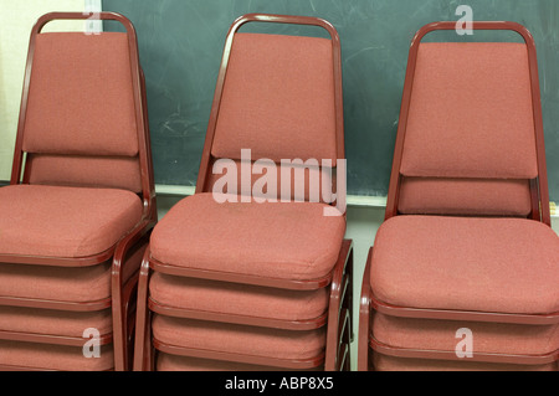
Q: Tell me the width of the chair backrest at pixel x=471, y=129 in the real world. [feet]
A: 1 ft
Q: dist the chair seat cushion at pixel x=250, y=238 to the chair backrest at pixel x=471, y=129 in feet?
A: 2 ft
